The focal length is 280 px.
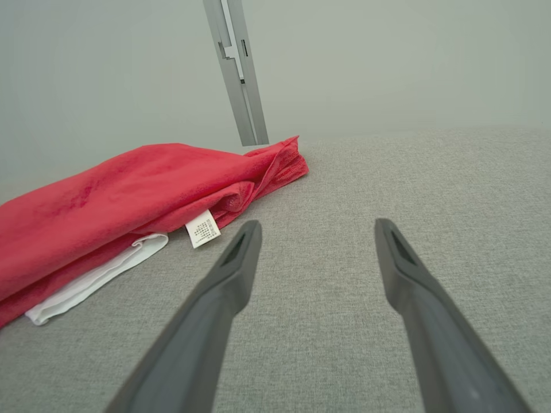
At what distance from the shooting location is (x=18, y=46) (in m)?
0.731

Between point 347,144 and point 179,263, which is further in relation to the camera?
point 347,144

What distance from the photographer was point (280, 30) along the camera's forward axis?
62.7 centimetres

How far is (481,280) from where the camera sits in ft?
0.617

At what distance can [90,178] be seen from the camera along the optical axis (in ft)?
1.003

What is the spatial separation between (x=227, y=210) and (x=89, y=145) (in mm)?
779

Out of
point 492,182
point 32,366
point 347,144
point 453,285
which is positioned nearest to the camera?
point 453,285

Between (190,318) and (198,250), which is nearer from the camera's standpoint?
(190,318)

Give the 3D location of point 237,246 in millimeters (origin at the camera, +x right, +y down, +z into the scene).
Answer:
(-12, 13, 97)

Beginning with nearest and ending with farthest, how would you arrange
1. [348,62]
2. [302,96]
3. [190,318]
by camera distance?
[190,318]
[348,62]
[302,96]

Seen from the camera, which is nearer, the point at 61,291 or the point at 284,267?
the point at 284,267

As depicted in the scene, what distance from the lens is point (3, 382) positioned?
206 millimetres

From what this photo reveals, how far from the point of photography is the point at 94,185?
0.302m

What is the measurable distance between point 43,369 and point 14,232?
0.419 feet

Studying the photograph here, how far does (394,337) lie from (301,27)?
65.3 centimetres

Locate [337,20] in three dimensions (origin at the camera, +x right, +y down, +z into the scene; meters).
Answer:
(0.133, -0.404, 0.597)

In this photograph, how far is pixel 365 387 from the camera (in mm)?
157

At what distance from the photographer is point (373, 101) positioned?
2.234 ft

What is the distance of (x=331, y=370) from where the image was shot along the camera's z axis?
0.167m

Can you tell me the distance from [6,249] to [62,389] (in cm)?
14.0

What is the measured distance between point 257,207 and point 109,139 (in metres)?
0.731

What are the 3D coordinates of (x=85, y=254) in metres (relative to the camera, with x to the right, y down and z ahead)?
(-0.164, 0.042, 0.263)

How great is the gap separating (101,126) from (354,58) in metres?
0.698
